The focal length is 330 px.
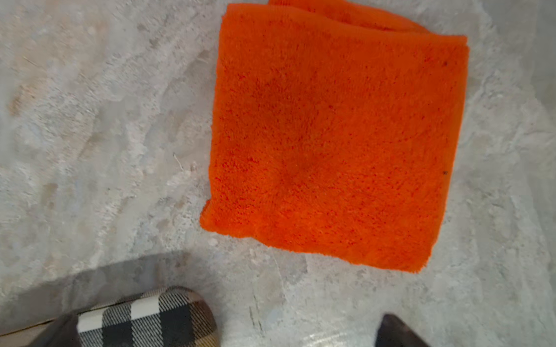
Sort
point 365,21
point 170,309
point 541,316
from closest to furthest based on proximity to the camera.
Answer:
point 170,309 → point 365,21 → point 541,316

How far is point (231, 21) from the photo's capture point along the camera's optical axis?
0.639ft

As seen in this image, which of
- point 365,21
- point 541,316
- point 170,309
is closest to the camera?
point 170,309

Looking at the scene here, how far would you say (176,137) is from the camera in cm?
22.0

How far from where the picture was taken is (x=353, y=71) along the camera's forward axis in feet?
0.669

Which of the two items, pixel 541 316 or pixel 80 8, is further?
pixel 541 316

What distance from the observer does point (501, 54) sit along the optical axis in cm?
23.6

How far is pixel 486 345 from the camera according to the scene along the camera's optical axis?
242 mm

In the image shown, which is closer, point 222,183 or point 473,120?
point 222,183

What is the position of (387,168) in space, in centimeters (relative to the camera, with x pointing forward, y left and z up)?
(20.7, -6.3, 0.3)

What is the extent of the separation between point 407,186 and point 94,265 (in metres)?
0.207

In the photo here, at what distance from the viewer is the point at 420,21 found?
231 mm

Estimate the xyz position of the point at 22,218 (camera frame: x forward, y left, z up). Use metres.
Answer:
(0.213, 0.179, -0.030)

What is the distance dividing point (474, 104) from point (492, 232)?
0.078m

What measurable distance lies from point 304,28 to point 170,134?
108 mm

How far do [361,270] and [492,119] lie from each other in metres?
0.126

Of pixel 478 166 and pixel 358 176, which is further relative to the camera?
pixel 478 166

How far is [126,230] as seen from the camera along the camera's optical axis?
0.718 ft

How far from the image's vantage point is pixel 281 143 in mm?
202

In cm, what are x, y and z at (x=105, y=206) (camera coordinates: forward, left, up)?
(21.7, 11.9, -2.2)

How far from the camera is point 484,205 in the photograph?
238 millimetres

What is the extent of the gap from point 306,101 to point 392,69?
0.177 feet

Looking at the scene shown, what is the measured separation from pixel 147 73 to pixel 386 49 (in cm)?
15.6
